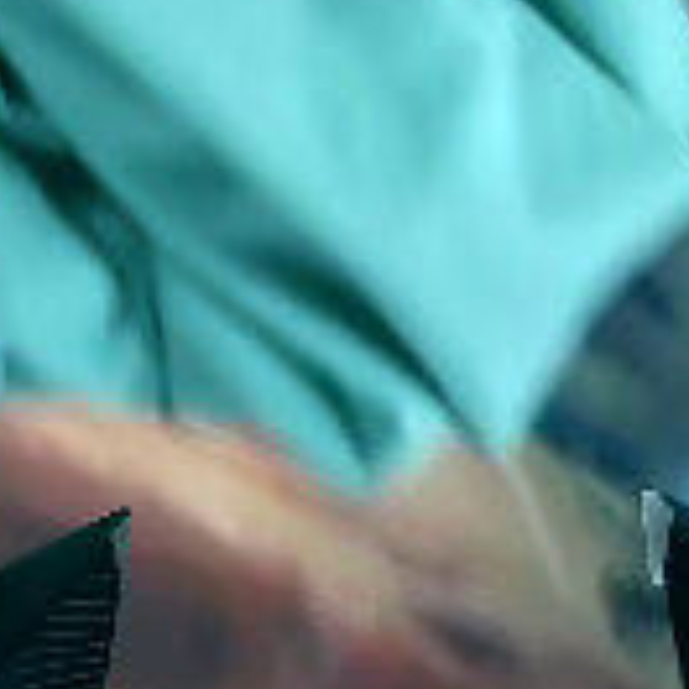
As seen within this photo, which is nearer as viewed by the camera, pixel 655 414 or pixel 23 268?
pixel 23 268

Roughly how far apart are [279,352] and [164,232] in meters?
0.039

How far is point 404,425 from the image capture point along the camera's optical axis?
30.6 centimetres

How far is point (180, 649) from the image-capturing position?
0.924 feet

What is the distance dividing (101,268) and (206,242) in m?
0.025

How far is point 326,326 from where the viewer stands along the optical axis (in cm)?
29.3

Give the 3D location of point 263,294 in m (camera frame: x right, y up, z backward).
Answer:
(-0.018, 0.011, -0.284)

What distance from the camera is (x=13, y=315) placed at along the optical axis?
255mm

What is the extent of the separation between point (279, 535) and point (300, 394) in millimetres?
33

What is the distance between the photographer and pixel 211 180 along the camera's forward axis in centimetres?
27.4

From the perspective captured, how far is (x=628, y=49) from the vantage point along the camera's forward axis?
1.074ft

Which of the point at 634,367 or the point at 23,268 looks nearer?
the point at 23,268

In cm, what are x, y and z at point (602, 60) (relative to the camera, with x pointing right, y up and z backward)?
(6.8, 7.5, -32.7)

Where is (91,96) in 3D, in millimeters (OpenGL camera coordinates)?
(-52, 51, -259)

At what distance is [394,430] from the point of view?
30.5cm

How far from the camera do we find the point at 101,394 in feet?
0.876

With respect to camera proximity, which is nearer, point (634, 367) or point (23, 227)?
point (23, 227)

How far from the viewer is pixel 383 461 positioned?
0.304m

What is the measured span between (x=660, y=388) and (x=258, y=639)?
13.7 centimetres

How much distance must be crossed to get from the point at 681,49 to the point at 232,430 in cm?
16.1

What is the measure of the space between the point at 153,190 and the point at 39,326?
38 mm
